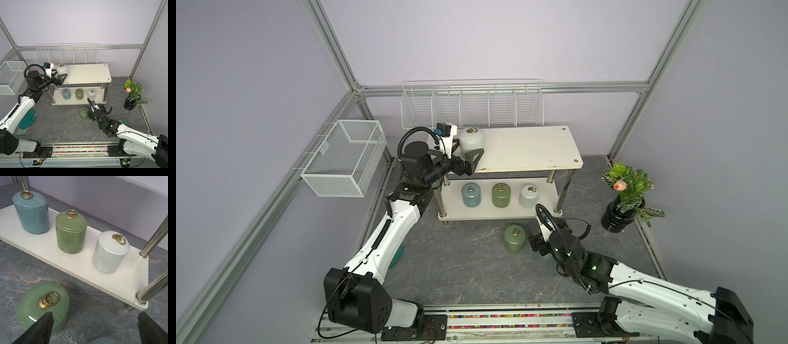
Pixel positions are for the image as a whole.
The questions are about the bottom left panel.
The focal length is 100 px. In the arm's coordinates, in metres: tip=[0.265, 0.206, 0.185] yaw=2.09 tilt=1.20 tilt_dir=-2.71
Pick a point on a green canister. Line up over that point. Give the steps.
Green canister: pixel (31, 306)
Where the gripper would land: (78, 340)
Offset right in the picture ≈ -0.087 m
Offset up in the picture ≈ 0.030 m
Picture right, in the arm's axes = (cos(yaw), sin(yaw)) = (cos(2.09), sin(2.09)) = (-0.496, 0.868)
Picture up, in the arm's axes = (-sin(yaw), cos(yaw)) = (-0.868, -0.496)
Move = offset right * picture right + offset up * picture up = -0.087 * (-0.496, 0.868) + 0.030 * (-0.868, -0.496) = (0.017, -0.090) m
Goal = tip + move = (0.265, 0.206) + (0.017, -0.090) = (0.282, 0.116) m
Distance to move = sqrt(0.017^2 + (-0.090)^2) = 0.092 m
Lined up already (within 0.02 m)? 0.092 >= 0.02, so no
